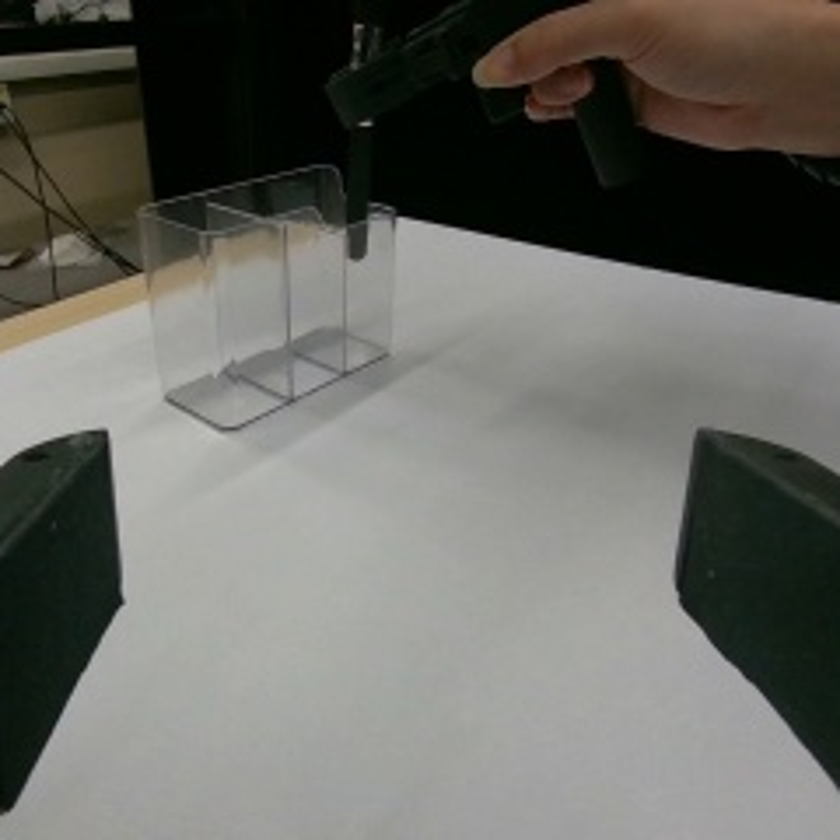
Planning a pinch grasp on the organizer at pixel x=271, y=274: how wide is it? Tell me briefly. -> The physical width of the organizer at pixel x=271, y=274 comes out to 0.13 m.
